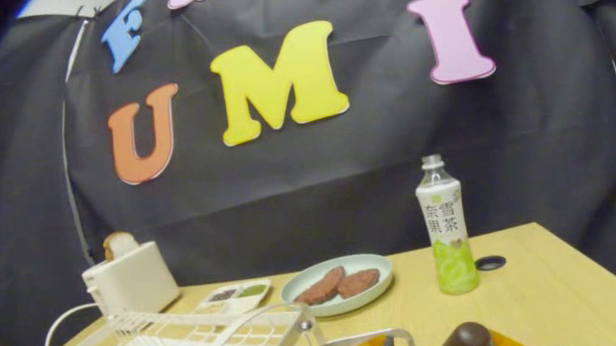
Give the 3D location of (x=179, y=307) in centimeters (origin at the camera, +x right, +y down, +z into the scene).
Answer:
(-34.2, 33.1, 65.2)

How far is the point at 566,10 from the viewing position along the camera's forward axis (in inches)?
21.93

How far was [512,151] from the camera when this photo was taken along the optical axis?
641 mm

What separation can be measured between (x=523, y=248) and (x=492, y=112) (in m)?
0.39

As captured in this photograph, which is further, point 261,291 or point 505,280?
point 261,291

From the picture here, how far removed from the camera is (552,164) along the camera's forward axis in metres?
0.60

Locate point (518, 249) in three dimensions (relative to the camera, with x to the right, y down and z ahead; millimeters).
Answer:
(368, 156, 464)

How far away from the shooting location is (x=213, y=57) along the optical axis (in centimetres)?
86.8

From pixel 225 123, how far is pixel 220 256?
403mm

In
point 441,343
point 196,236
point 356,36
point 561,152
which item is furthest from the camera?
point 196,236

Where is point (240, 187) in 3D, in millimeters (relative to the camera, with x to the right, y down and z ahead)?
(-181, 39, 830)

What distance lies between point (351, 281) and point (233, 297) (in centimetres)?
26.5

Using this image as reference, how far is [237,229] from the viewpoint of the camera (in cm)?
83.4

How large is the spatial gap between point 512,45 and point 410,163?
45.8cm

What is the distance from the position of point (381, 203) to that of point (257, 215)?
32.0 centimetres

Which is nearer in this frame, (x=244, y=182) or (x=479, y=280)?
(x=479, y=280)

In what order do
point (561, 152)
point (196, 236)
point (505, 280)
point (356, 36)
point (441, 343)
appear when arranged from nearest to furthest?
point (441, 343), point (505, 280), point (561, 152), point (356, 36), point (196, 236)

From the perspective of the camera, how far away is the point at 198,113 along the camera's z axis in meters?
0.87

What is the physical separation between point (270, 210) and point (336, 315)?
415 millimetres

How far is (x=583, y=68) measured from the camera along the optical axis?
1.821 feet

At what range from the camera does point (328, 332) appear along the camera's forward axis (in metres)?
0.39

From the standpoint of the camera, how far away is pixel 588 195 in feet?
1.85

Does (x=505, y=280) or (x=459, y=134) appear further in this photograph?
(x=459, y=134)
